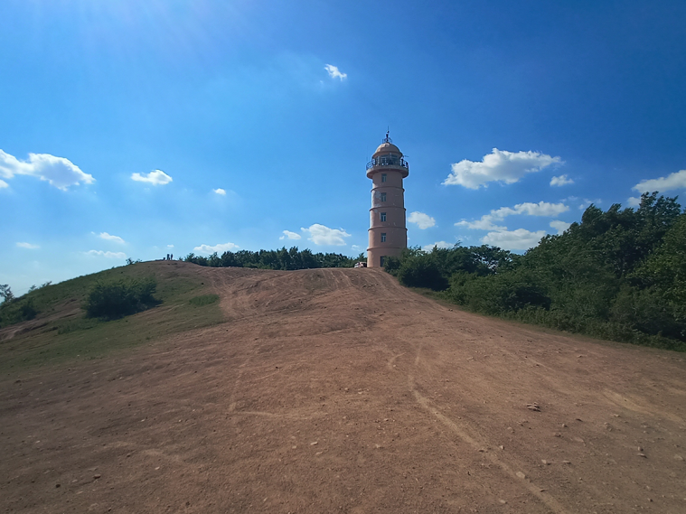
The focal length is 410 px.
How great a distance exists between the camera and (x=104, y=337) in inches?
587

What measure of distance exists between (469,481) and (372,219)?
30174 millimetres

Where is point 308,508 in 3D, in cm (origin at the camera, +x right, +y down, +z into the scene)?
(-38, 266, 428)

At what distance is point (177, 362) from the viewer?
35.2 ft

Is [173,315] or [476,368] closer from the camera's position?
[476,368]

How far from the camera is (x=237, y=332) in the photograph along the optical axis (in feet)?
45.4

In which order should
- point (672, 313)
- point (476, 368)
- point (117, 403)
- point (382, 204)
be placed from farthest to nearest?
point (382, 204), point (672, 313), point (476, 368), point (117, 403)

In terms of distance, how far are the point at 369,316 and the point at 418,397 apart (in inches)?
322

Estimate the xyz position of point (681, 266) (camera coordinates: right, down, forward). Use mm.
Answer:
(9668, 307, 12554)

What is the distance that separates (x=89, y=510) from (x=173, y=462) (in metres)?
1.16

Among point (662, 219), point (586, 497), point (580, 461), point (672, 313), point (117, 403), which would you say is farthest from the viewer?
point (662, 219)

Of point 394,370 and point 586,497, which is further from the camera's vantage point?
point 394,370

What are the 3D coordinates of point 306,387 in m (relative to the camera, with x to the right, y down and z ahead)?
(-0.76, 2.66, 8.22)

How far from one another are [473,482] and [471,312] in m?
13.7

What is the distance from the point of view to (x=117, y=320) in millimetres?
18282

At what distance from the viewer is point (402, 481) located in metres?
4.79

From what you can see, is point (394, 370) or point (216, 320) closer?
point (394, 370)

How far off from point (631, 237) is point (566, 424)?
48.1 feet

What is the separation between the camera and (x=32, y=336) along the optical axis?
17.1 meters

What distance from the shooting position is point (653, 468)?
5322mm

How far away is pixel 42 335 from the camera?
16955mm

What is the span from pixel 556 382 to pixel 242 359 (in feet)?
24.0

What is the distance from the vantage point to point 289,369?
31.5 ft
